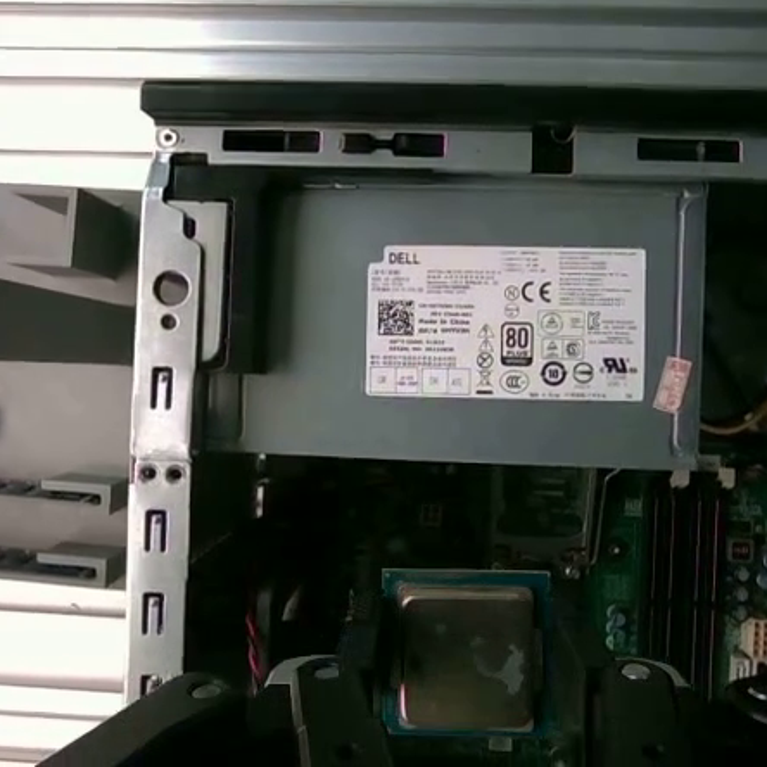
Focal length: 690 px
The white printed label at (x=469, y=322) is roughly 1.7 inches across.
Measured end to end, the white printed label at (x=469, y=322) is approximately 3.0 inches.
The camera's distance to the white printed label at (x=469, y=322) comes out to 7.6 inches.
